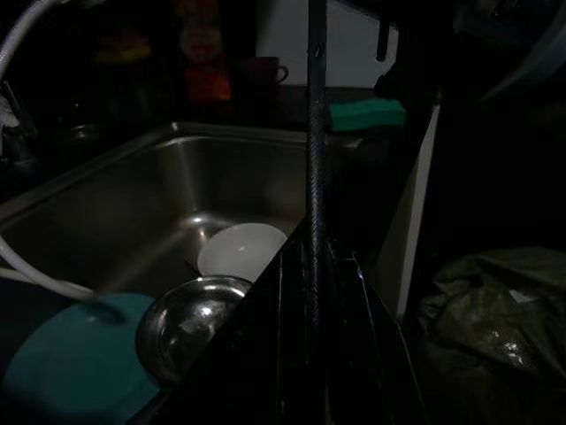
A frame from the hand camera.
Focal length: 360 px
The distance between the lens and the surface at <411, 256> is 0.945 m.
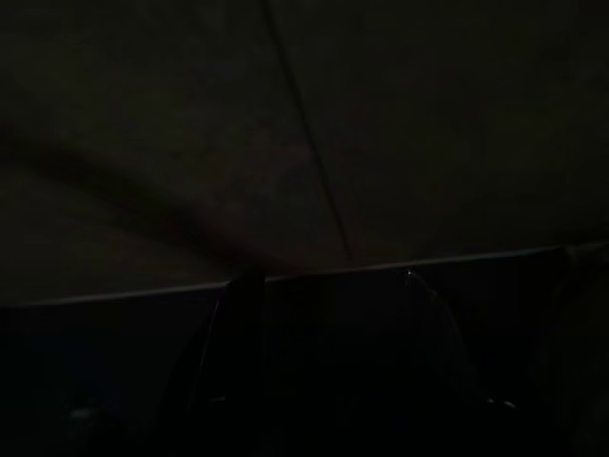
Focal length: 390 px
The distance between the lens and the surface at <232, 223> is 0.450 m.
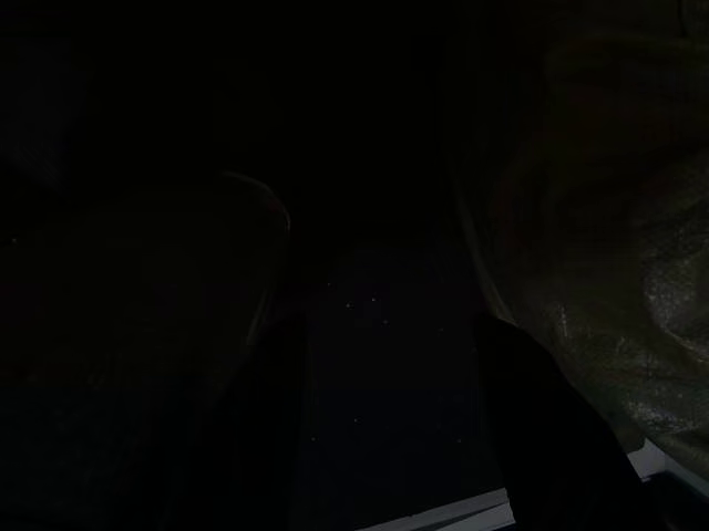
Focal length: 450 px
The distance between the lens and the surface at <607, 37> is 0.200 m.
